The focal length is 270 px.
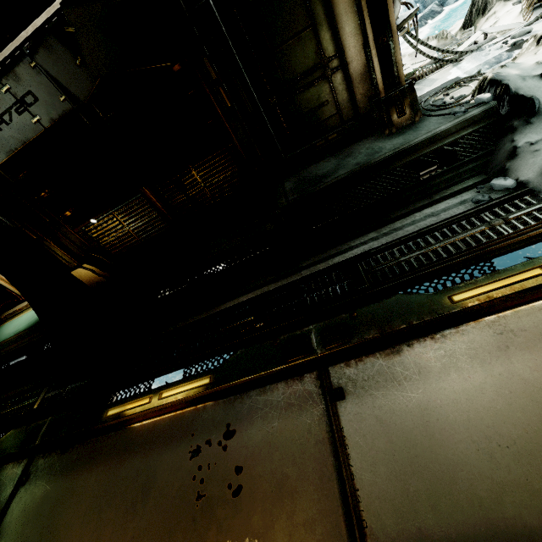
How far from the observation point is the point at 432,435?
1622 millimetres

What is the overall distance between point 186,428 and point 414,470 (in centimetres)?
185

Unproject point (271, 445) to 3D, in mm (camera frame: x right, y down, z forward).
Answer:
(3, 1297, 2010)

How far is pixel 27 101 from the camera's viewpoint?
3354mm

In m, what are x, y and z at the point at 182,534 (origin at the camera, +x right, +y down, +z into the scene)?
(-0.62, 1.84, 1.89)

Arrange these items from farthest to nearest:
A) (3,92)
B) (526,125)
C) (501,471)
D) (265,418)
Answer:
1. (3,92)
2. (526,125)
3. (265,418)
4. (501,471)

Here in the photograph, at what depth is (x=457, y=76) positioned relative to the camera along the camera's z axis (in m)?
3.66

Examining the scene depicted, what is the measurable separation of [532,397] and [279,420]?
1593 millimetres

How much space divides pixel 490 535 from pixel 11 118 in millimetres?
5826

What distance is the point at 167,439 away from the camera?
8.09ft

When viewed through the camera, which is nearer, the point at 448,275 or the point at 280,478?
the point at 280,478

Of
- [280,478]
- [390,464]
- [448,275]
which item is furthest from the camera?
[448,275]

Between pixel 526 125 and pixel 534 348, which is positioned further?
pixel 526 125

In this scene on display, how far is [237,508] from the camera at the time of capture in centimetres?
184

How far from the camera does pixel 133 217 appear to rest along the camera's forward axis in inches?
182

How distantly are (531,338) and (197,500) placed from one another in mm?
2541

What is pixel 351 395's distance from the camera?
6.52 feet

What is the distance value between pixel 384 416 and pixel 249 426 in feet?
3.45

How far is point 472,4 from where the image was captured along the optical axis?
18.9 feet

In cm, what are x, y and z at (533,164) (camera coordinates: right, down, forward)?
(239, -97, 246)

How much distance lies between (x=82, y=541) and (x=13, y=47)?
4.91 metres

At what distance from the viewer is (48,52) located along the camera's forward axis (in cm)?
306

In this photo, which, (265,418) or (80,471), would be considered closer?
(265,418)
